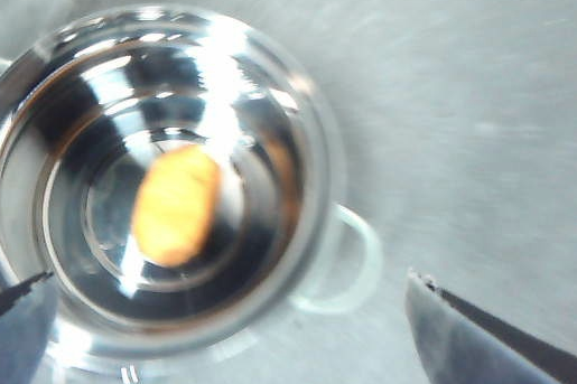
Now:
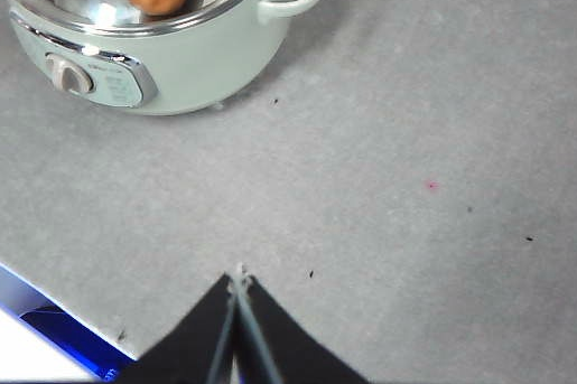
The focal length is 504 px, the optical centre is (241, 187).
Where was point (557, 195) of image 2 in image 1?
out of view
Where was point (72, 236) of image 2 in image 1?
out of view
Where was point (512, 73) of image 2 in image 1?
[552, 290]
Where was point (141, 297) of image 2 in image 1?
out of view
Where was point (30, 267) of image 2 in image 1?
out of view
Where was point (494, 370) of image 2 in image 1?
out of view
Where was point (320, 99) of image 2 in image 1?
[347, 323]
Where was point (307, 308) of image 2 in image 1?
out of view
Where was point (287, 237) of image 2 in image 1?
out of view
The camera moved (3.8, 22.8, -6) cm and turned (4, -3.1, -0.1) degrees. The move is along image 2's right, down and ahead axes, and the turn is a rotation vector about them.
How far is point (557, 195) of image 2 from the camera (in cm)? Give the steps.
In image 1: out of view, so can't triangulate
Depth ≈ 44.1 cm
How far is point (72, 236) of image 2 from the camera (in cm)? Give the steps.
In image 1: out of view, so can't triangulate
Depth ≈ 43.6 cm
